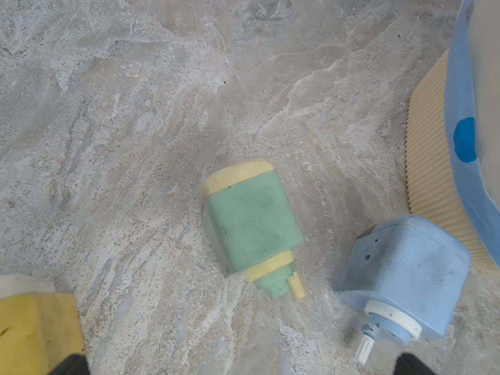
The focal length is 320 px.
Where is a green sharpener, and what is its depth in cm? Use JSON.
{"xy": [252, 226], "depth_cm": 20.2}
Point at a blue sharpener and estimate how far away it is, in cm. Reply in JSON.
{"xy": [403, 276], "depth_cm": 20.3}
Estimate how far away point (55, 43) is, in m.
0.316
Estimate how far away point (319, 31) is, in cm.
36.0
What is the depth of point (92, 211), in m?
0.271
